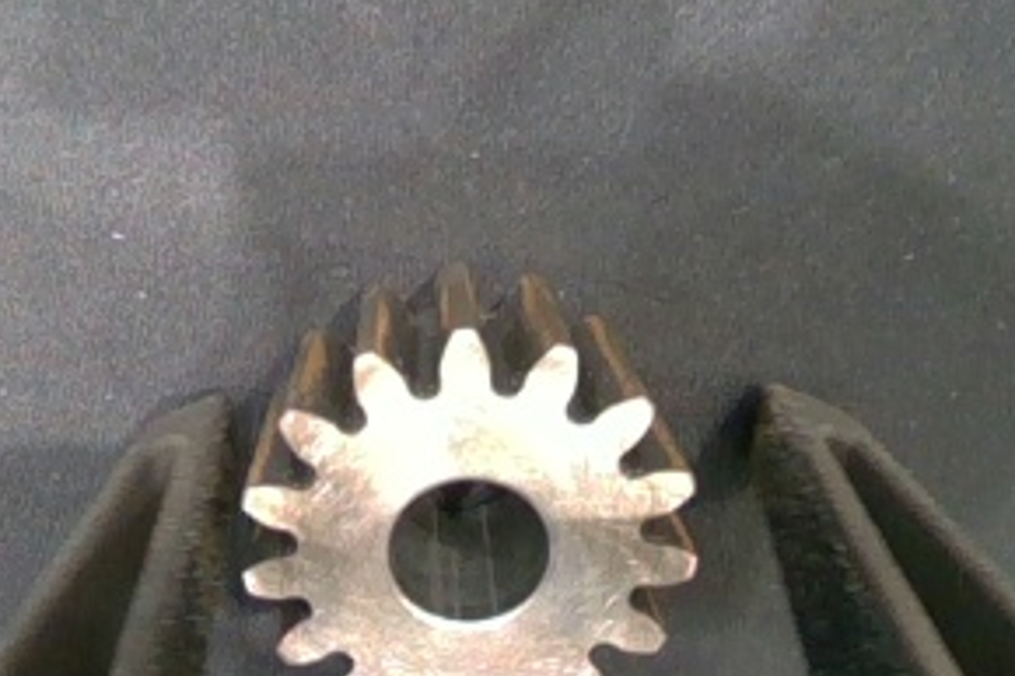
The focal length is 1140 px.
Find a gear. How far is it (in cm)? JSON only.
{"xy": [488, 537], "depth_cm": 12.0}
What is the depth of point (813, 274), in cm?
11.8
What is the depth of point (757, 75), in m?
0.110
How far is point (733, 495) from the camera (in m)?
0.128
